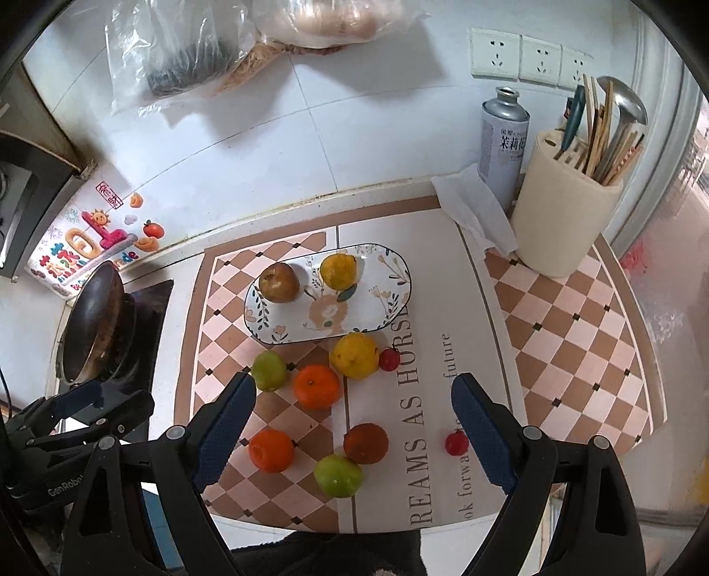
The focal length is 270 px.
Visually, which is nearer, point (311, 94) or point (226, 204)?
point (311, 94)

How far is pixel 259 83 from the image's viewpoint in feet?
0.960

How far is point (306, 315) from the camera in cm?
43.6

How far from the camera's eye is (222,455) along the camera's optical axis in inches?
2.99

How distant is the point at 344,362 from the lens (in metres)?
0.338

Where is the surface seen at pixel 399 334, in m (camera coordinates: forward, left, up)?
(0.397, -0.069, -0.050)

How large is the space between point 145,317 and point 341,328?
0.518 metres

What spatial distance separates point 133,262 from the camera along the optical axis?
1.959 ft

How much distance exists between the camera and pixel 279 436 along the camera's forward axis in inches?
12.86

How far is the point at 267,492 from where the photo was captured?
31.9 centimetres

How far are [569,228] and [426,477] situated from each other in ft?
1.277

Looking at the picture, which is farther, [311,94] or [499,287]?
[499,287]

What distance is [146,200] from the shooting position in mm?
435

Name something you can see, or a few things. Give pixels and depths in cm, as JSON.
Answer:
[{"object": "spray can", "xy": [503, 137], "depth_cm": 31.4}, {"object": "oval patterned plate", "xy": [377, 305], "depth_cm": 41.7}, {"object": "brown fruit", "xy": [278, 282], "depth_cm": 41.2}, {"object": "reddish-brown fruit", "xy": [366, 443], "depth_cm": 29.0}, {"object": "yellow citrus", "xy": [338, 270], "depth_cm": 40.5}, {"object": "white paper towel", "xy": [474, 208], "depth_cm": 43.6}]

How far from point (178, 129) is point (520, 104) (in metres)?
0.591

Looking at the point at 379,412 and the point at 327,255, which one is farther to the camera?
the point at 327,255

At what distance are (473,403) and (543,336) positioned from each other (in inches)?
13.83

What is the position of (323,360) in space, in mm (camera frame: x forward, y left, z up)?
(403, 44, -90)
